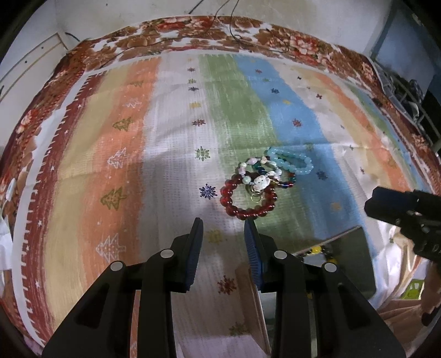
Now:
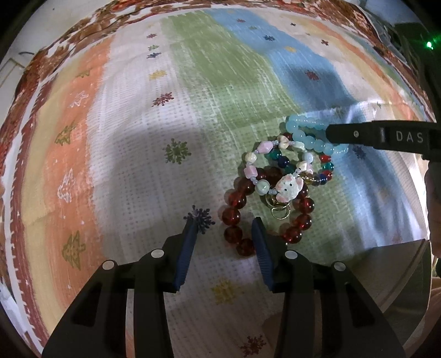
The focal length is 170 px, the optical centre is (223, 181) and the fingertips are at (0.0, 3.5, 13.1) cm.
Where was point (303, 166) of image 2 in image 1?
[271, 172]
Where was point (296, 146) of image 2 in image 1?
[271, 163]
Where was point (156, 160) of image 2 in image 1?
[190, 156]
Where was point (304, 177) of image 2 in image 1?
[272, 179]
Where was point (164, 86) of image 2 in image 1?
[199, 114]
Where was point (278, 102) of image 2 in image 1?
[267, 138]
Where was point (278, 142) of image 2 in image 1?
[260, 159]
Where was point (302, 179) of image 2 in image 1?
[269, 180]
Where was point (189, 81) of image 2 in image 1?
[216, 115]
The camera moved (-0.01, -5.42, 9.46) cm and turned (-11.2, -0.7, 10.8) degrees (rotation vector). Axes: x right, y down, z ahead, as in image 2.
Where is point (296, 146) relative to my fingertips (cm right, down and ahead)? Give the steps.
In image 1: (271, 163)
Lens distortion: too large to triangulate
Depth by eye ≈ 13.1 cm
Right of the camera ≈ 6.1 cm
Down from the camera ≈ -3.0 cm
From the fingertips = (right, down, depth) − fingertips = (6.1, -3.0, 13.1) − (0.0, 3.5, 13.1) = (6.1, -6.5, 0.0) cm
Between the fingers? no
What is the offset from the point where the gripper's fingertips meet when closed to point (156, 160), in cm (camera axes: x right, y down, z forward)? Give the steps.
In image 1: (190, 156)
Lens distortion: small
With the camera's turn undone = (190, 156) rotated by (11.2, 0.7, -10.8) degrees = (183, 128)
Shift in y = 128 − 160 = -32 px
Pixels from centre = 128 − 181 = -53 px
Depth = (focal length × move down − pixels from centre × move ahead) ÷ shift = (170 × (-5.42) − (-53) × 9.46) ÷ (-32) = (-921.4 − (-501.38)) ÷ (-32) = -420.02 ÷ (-32) = 13.1 cm
Right of the camera ≈ -5.5 cm
Down from the camera ≈ -1.7 cm
From the fingertips = (right, down, depth) − fingertips = (-5.5, -1.7, 13.1) − (0.0, 3.5, 13.1) = (-5.5, -5.2, 0.0) cm
Between the fingers? no
